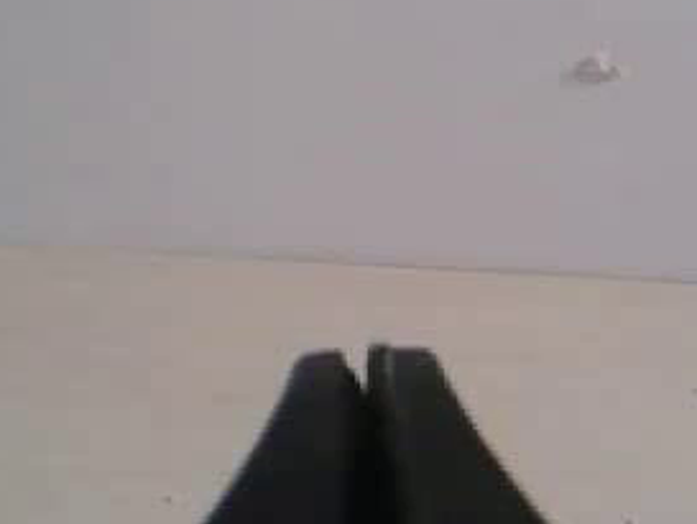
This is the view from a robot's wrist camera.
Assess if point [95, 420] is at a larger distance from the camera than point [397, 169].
No
